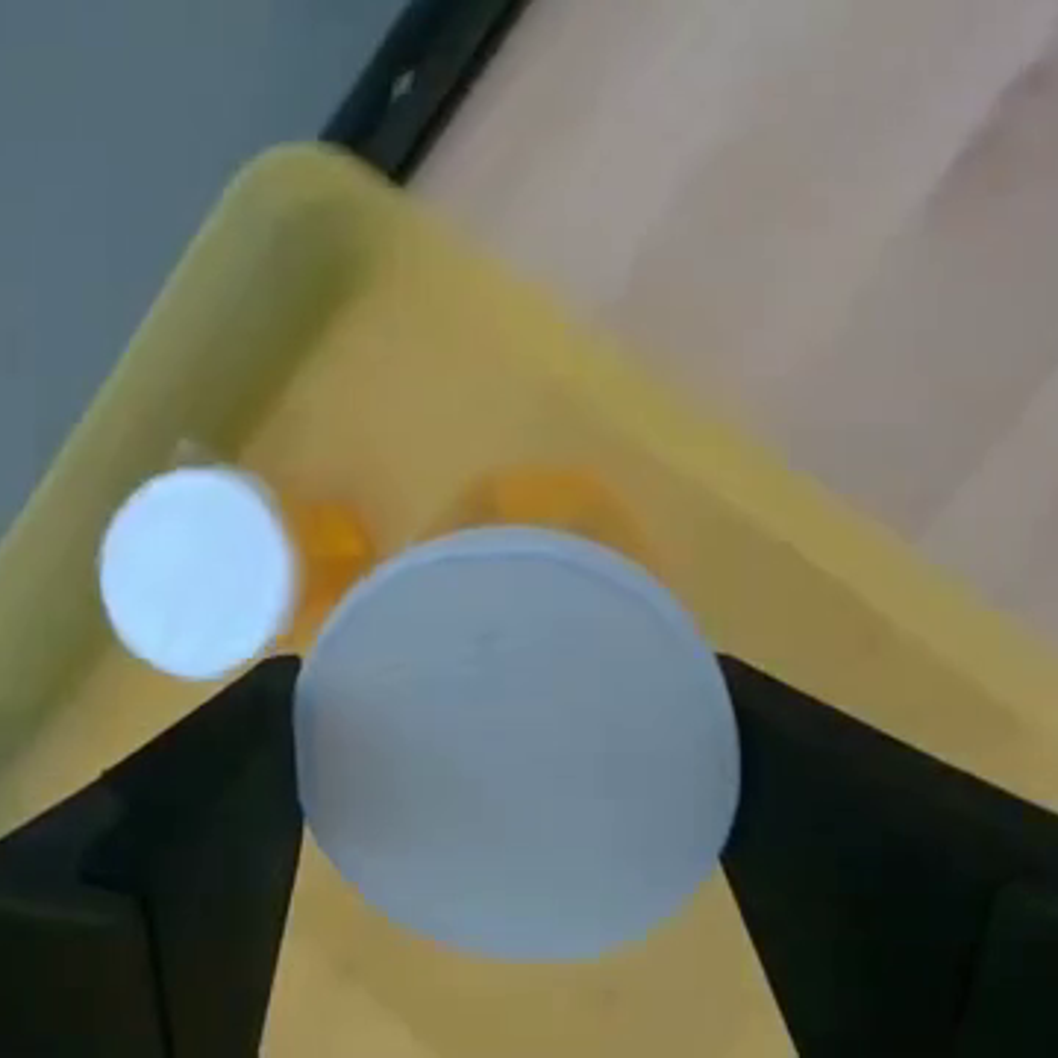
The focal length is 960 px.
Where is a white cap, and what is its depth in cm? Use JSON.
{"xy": [198, 559], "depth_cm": 19.8}
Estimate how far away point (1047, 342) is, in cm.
22.1
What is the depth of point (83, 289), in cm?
107.5
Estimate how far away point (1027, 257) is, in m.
0.222
